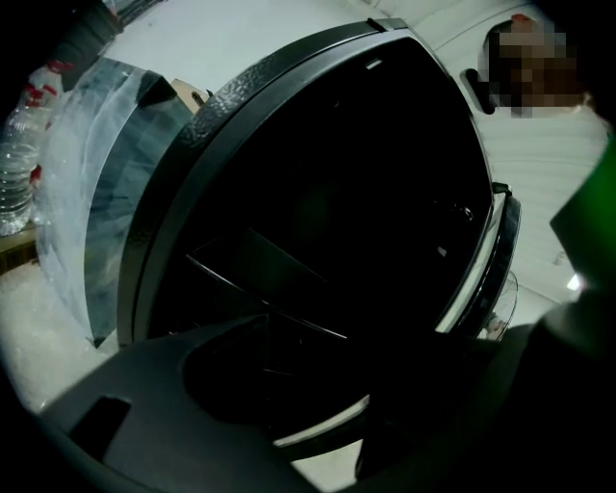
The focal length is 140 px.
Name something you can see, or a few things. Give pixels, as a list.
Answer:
- crinkled clear plastic sheet (88, 194)
- flat shelf (255, 265)

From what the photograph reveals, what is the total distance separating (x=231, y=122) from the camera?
53mm

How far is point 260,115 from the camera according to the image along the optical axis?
5.6cm

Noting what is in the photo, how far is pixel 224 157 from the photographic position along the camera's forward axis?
0.190ft

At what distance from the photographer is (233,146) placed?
0.189ft

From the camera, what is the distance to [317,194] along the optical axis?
367 mm
